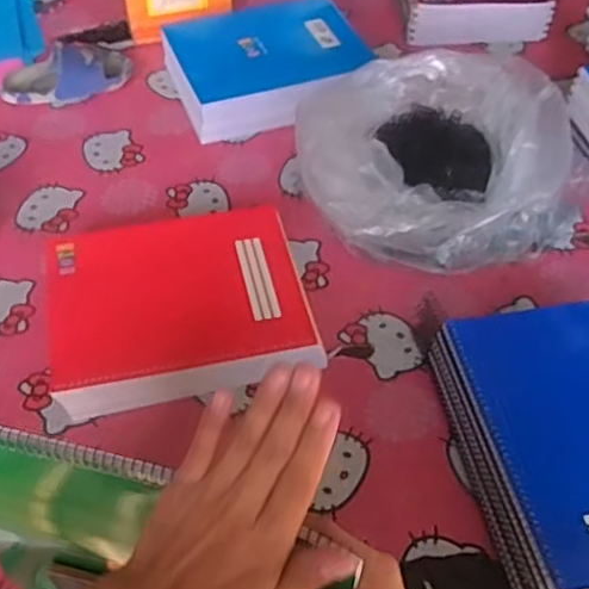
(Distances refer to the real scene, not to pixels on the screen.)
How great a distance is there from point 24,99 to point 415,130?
545 mm

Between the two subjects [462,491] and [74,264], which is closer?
[462,491]

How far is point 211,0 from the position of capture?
1.15 meters

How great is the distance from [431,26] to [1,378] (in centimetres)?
80.4

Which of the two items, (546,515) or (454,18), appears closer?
(546,515)

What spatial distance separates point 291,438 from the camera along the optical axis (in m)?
0.39

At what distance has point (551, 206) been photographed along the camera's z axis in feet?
2.73

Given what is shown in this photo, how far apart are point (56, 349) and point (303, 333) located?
24.1 centimetres

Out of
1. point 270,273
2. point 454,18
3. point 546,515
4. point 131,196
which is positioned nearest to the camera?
point 546,515

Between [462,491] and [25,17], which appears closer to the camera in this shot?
[462,491]

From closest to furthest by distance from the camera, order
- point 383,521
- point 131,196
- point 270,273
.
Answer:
1. point 383,521
2. point 270,273
3. point 131,196

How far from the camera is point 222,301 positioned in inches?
29.16

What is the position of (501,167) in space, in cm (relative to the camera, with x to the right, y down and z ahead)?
(21.8, -13.4, 77.8)

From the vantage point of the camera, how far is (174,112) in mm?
1020

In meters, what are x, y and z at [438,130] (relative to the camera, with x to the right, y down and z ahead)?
(0.165, -0.189, 0.850)

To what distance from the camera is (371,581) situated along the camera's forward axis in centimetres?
40.7

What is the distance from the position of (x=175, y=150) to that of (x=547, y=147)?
1.506 ft

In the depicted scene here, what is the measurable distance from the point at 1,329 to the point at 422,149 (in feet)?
1.67

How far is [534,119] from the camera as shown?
0.80 m

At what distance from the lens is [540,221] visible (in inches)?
32.76

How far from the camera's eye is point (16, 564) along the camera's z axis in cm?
61.0

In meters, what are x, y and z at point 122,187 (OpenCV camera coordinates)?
(-0.217, -0.134, 0.914)

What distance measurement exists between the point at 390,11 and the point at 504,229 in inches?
23.14
